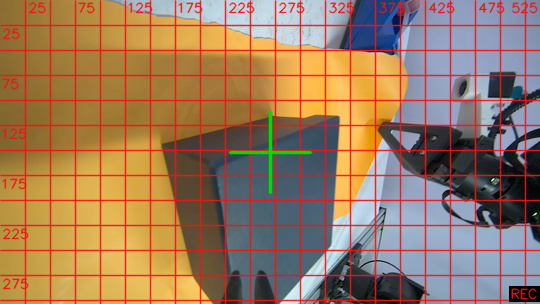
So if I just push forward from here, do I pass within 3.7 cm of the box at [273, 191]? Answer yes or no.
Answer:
Yes.
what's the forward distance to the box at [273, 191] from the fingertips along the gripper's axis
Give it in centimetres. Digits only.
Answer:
5.0
